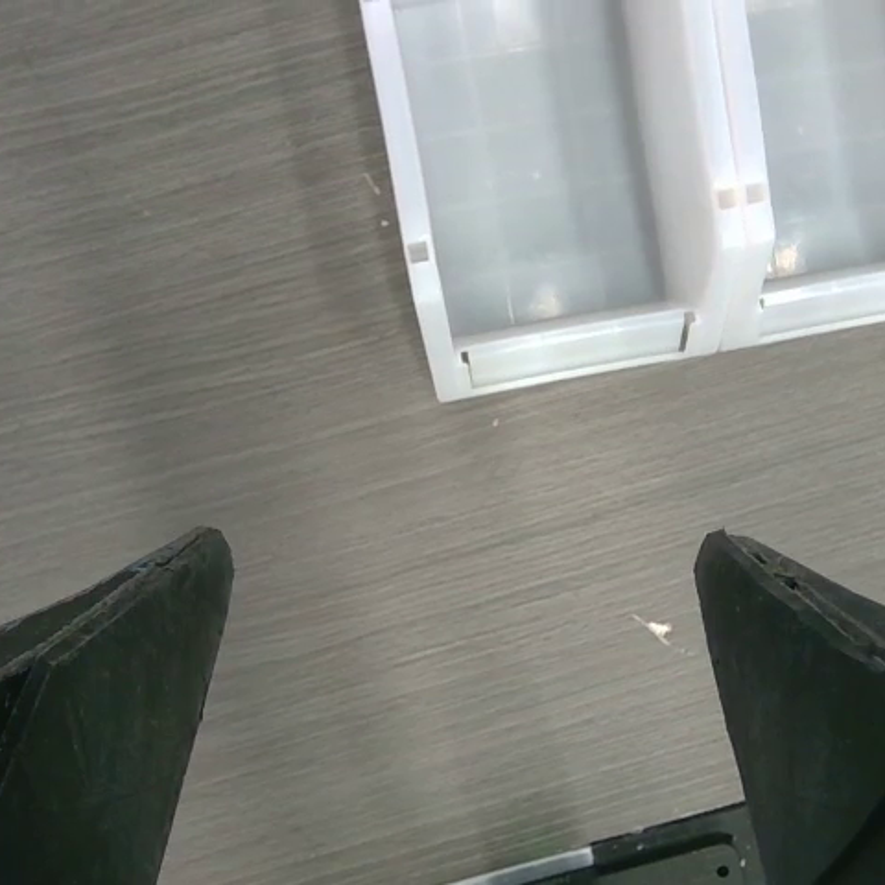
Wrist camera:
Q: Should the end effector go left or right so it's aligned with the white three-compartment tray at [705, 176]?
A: right
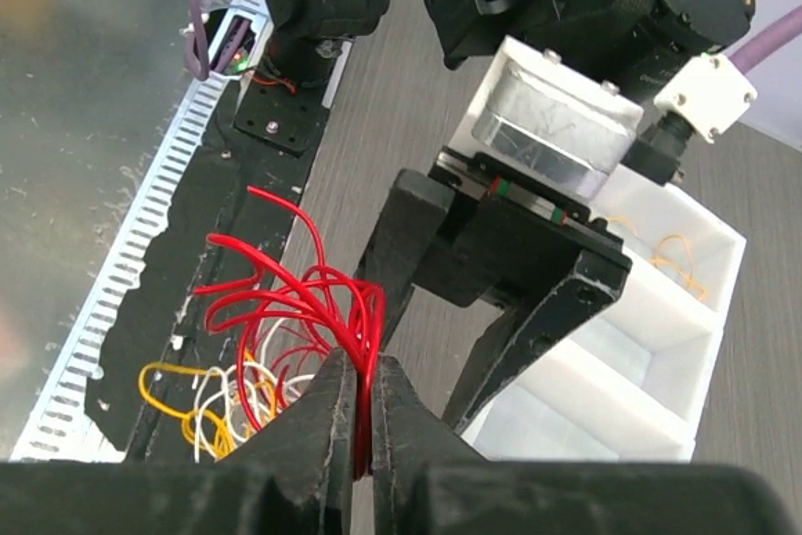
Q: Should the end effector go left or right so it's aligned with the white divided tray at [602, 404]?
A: right
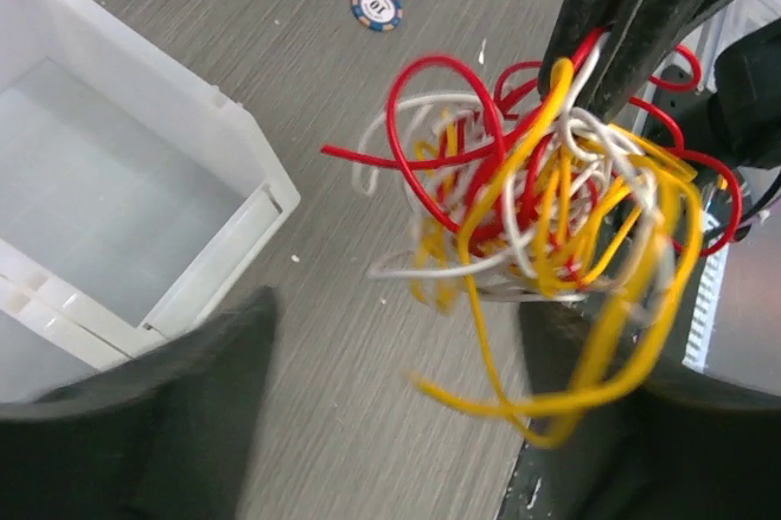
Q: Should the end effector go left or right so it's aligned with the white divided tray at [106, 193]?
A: left
